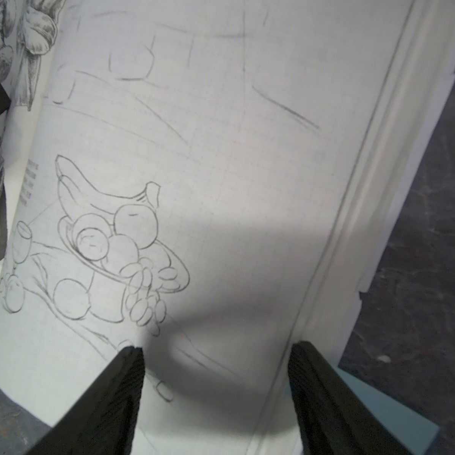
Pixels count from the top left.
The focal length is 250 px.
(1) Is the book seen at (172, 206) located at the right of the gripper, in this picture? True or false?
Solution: false
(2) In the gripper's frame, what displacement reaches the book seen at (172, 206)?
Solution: left 17mm; up 49mm; forward 27mm
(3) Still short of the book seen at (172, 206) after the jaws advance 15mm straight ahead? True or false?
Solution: true
